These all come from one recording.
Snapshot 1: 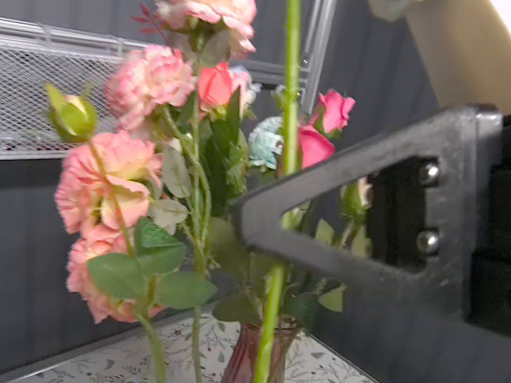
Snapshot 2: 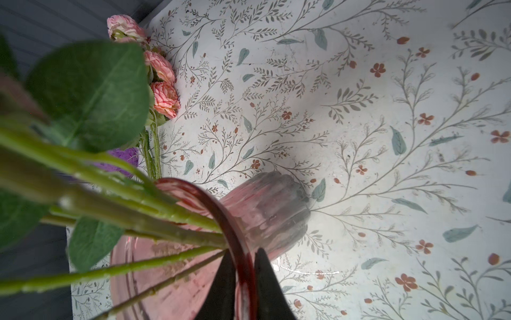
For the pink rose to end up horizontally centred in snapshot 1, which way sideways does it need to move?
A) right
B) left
A

